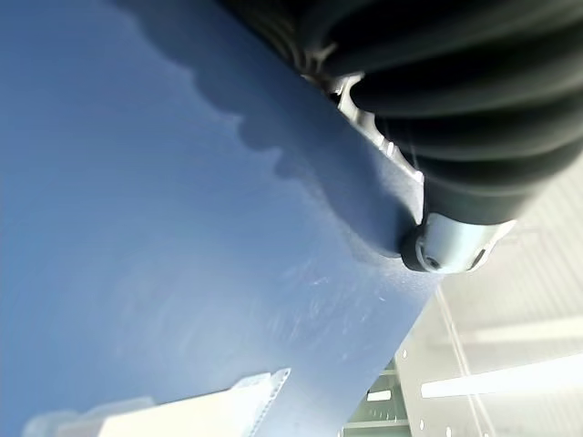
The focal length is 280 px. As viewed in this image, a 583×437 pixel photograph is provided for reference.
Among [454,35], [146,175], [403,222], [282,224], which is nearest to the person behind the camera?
[454,35]

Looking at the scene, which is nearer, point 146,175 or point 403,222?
point 146,175

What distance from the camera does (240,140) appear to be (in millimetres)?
72

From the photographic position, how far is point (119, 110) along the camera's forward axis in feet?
0.20

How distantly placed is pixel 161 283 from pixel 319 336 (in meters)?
0.06

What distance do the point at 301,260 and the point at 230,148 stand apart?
0.04m

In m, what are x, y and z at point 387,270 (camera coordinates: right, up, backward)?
(0.036, -0.014, -0.116)

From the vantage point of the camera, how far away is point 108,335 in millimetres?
72

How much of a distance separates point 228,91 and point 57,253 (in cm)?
5.3

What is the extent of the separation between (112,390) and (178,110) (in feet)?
0.25

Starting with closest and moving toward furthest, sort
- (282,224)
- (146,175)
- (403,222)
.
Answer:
(146,175) → (282,224) → (403,222)

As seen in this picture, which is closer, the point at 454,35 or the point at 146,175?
the point at 454,35

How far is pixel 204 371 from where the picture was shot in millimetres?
89

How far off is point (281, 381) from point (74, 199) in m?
0.09

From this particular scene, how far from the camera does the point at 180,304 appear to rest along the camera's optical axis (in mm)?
79

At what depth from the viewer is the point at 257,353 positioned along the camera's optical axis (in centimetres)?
9.7

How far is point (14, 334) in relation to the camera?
6.2cm

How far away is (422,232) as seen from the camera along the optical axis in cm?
10.1

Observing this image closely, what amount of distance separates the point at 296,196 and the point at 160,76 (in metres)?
0.04

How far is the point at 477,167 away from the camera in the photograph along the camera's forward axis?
6.3cm

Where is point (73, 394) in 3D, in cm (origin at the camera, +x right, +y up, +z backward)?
(-5.8, -4.1, -7.3)

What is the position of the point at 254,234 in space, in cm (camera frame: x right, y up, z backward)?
(-1.3, 0.0, -8.3)

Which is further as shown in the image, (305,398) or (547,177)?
(305,398)
